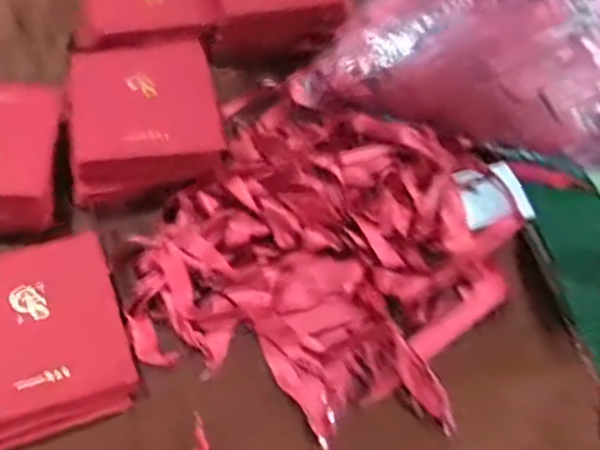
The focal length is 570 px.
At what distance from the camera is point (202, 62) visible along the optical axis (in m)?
0.58

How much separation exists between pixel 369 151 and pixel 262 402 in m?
0.28

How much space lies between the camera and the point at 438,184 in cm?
62.3

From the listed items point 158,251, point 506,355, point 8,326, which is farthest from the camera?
point 506,355

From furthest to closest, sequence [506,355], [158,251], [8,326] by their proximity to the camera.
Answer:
[506,355]
[158,251]
[8,326]

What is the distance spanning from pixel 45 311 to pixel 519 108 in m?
0.52

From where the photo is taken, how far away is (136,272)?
20.70 inches

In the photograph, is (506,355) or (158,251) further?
(506,355)

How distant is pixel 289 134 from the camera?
64.7 centimetres

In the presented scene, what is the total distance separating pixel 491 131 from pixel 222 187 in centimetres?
31.0

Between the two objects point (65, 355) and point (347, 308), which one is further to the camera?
point (347, 308)

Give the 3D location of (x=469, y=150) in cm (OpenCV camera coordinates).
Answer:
(17.4, -8.1, 67.5)

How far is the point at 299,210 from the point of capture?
553mm

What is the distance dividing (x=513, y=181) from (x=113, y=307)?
44.4 centimetres

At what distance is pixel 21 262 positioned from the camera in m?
0.47

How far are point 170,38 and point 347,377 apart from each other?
380mm

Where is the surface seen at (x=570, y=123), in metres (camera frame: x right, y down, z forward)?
(0.272, -0.107, 0.676)

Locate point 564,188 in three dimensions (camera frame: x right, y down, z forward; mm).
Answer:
(276, -40, 703)

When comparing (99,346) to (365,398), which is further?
(365,398)

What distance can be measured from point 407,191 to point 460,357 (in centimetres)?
21.3

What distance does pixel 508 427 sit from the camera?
0.69 meters

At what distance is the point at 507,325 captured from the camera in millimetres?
630

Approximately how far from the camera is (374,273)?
55.4 cm
